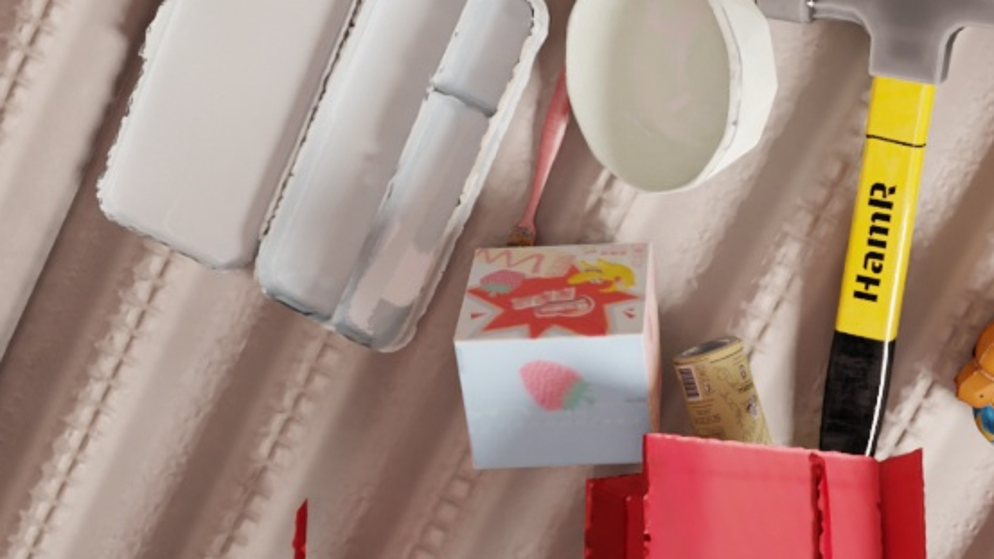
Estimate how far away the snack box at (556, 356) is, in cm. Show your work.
Edge pixels: (556, 244), (556, 467)
Physical size ≈ 11.2 cm
Size in the image = 467 − 244 = 223 px
Focal length ≈ 1650 px
Depth = focal length × physical size / size in the image = 1650 × 11.2 / 223 = 82.9 cm
